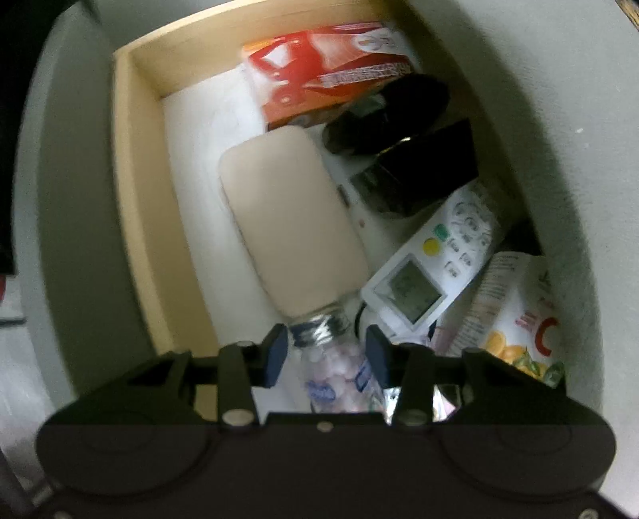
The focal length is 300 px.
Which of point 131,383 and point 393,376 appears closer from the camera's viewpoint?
point 131,383

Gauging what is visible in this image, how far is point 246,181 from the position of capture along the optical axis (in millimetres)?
165

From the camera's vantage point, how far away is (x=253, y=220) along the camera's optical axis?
0.165 metres

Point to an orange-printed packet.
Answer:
(519, 319)

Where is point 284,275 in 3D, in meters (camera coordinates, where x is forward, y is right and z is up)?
(0.164, -0.024, -0.006)

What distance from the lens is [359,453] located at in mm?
47

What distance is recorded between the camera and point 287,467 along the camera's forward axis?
4.3cm

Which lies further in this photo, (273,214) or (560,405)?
(273,214)

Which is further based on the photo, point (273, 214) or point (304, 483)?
point (273, 214)

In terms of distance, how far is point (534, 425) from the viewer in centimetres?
4.6

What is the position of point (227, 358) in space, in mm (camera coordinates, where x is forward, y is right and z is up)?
(83, -30, -28)

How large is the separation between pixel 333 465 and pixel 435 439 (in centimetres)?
2.1

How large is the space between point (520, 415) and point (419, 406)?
2.5 cm

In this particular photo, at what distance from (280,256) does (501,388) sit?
0.427 feet

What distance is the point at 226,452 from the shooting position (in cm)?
4.5

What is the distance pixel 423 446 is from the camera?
0.048 metres

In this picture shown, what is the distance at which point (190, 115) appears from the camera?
17.7 centimetres
